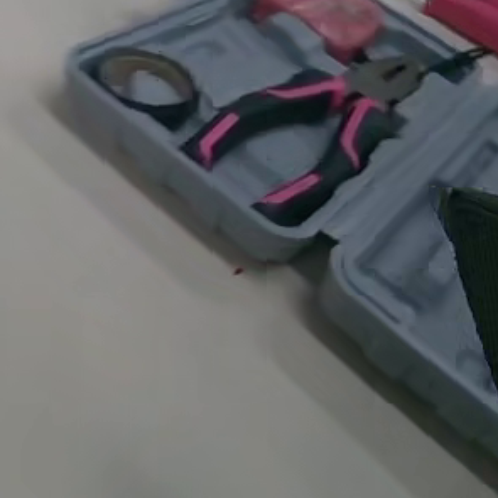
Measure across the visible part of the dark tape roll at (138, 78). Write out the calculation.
True size ≈ 4.5 cm
Edges: (98, 58), (197, 107)
Apparent size = √((197 - 98)² + (107 - 58)²) = 110 px
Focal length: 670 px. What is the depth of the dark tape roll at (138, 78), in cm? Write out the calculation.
Depth = focal length × true size / apparent size = 670 × 4.5 / 110 = 27.4 cm
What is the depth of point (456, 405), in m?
0.191
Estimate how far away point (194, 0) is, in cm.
31.7
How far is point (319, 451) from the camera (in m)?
0.183
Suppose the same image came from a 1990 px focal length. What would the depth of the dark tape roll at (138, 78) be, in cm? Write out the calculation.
Depth = focal length × true size / apparent size = 1990 × 4.5 / 110 = 81.4 cm
